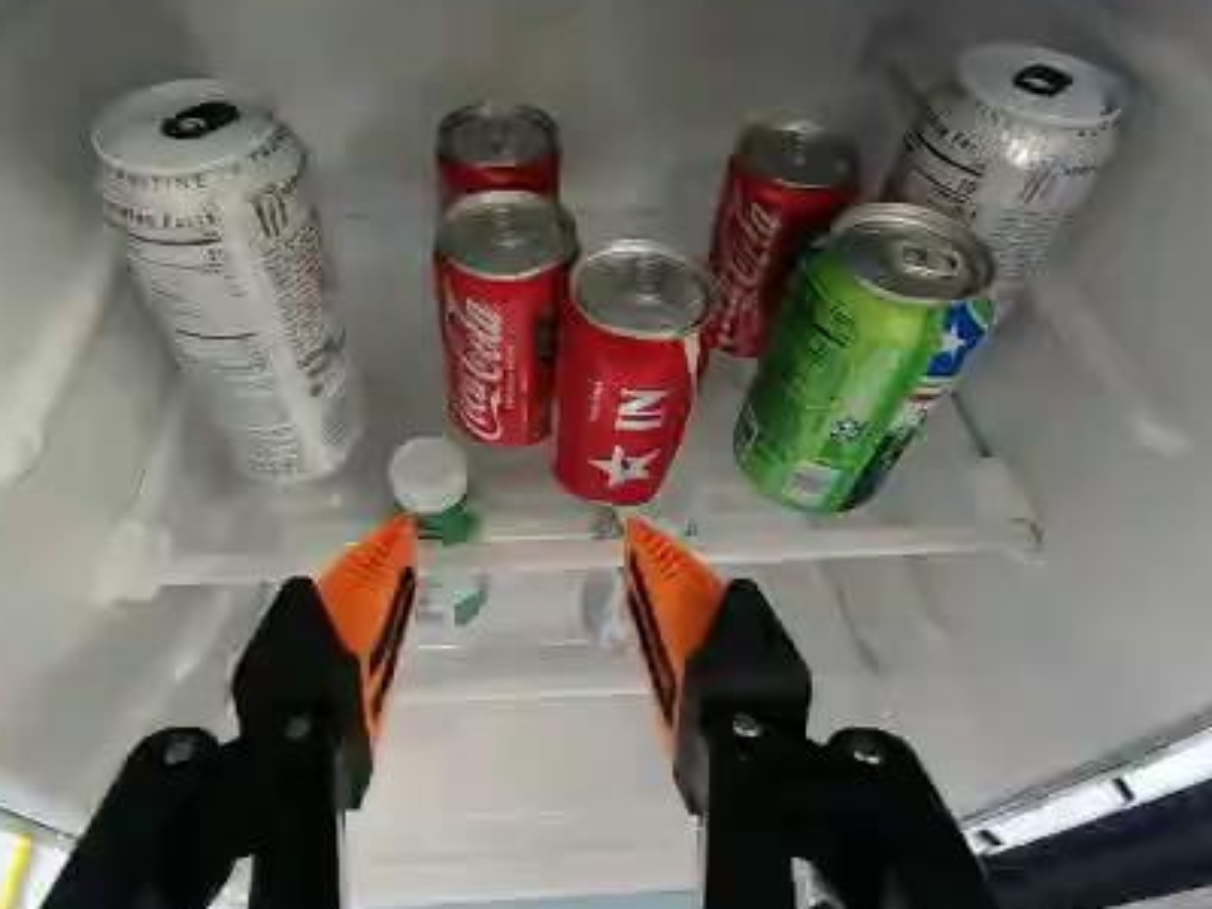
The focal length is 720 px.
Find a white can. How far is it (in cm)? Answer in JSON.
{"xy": [204, 177], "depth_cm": 21.1}
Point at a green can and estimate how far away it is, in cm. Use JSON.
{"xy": [859, 328], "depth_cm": 24.0}
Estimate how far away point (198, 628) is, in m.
0.380
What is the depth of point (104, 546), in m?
0.296
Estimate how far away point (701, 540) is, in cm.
31.2
